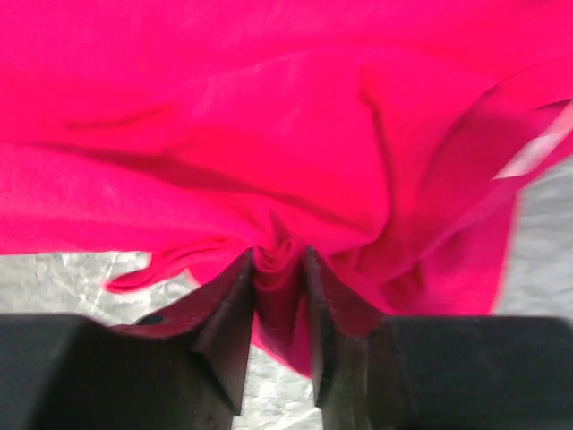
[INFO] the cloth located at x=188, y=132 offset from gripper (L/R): Left by 0.050 m.
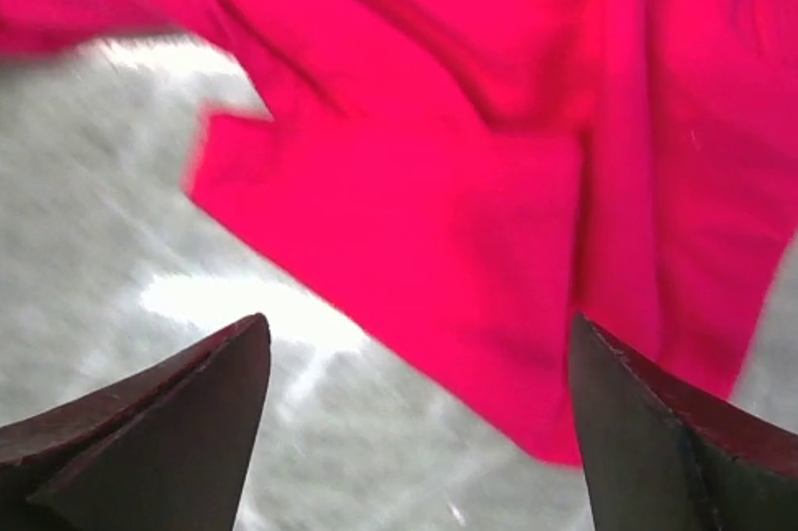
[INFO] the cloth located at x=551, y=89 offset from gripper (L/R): Right by 0.045 m.
